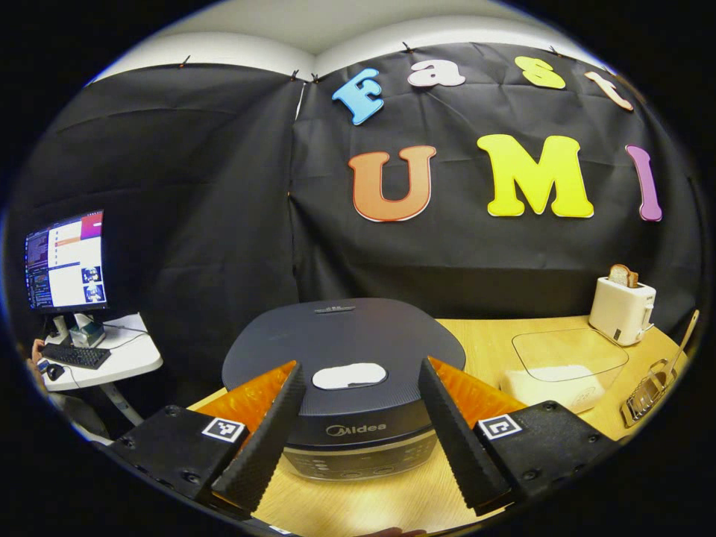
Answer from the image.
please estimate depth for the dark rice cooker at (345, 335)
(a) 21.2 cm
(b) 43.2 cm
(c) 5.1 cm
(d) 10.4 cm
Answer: a
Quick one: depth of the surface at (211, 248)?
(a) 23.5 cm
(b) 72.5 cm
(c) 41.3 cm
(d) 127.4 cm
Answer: b
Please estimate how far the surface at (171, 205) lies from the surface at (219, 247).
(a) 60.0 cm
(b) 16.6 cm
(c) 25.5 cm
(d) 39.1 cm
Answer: c
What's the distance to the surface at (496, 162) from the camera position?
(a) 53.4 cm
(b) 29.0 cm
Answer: a
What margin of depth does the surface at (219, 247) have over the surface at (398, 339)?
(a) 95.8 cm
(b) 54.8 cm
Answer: b
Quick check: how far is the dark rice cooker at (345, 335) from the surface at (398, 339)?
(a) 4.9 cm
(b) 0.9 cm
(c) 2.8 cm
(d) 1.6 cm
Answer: a
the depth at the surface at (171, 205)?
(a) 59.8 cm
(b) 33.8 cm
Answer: a
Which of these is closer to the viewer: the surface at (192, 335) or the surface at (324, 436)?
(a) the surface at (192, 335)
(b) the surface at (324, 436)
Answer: b
